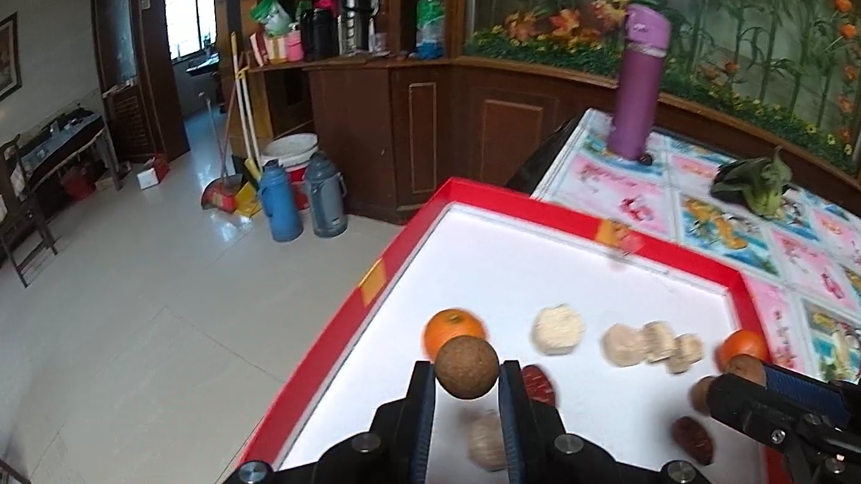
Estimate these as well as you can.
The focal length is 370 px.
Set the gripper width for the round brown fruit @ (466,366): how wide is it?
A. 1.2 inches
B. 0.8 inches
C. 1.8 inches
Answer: B
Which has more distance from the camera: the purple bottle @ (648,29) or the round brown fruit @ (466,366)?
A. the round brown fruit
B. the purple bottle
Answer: B
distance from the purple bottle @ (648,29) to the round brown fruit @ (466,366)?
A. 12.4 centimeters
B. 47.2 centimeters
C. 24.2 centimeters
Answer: B
